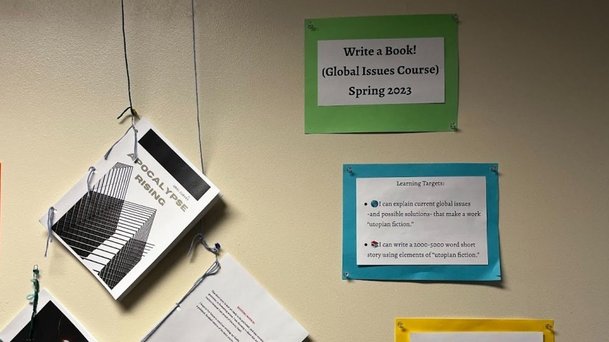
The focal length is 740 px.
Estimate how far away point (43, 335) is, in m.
1.390
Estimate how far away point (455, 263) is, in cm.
134.9
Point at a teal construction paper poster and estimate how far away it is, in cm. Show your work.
Pixel: (421, 223)
Opposite edges: (344, 221), (496, 223)
Size in pixels = sqrt((496 - 344)^2 + (223 - 221)^2) = 152 px
Actual size ≈ 28.2 cm
Depth = focal length * actual size / size in pixels = 740 * 28.2 / 152 = 137.3 cm
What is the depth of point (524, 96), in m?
1.356
